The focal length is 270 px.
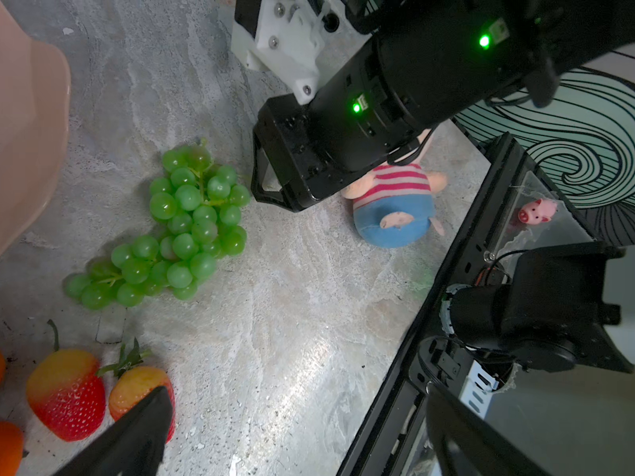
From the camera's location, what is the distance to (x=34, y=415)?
0.579 ft

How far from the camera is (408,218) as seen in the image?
9.85 inches

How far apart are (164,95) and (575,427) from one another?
628 mm

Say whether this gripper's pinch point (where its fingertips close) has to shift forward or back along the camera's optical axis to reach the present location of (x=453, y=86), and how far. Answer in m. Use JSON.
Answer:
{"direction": "forward", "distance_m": 0.029}

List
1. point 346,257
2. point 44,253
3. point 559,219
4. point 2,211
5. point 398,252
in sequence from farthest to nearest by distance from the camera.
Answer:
point 559,219, point 398,252, point 346,257, point 44,253, point 2,211

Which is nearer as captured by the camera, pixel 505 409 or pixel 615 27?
pixel 615 27

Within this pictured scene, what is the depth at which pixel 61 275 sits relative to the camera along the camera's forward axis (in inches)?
7.90

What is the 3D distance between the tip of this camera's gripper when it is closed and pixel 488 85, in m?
0.138

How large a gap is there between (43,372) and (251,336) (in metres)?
0.146

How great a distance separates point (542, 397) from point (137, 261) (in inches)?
19.25

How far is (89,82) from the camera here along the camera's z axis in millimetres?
241

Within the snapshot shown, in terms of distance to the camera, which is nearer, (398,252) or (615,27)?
(615,27)

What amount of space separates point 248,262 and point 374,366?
6.59 inches

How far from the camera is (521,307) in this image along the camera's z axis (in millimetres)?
235

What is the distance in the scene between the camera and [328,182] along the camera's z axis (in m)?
0.176

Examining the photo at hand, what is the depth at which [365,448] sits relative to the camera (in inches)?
10.30

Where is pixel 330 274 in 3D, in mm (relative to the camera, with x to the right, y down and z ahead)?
(12, 37, 290)

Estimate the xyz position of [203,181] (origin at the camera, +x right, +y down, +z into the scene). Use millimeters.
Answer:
(-98, -45, 222)

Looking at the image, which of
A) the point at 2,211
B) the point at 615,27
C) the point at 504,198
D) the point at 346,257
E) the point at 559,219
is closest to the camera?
the point at 615,27

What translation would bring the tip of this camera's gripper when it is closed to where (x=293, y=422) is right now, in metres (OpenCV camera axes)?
(-0.015, 0.106, 0.149)

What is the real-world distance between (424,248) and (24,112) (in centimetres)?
40.8

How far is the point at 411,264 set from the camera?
333mm

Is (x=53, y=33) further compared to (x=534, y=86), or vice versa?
(x=53, y=33)

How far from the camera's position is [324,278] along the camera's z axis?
11.24 inches

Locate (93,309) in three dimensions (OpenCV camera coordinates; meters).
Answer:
(-0.171, 0.051, 0.190)

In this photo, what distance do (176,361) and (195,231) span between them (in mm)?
109

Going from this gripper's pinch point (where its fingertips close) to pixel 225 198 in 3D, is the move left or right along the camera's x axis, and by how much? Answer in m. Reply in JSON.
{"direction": "left", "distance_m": 0.070}
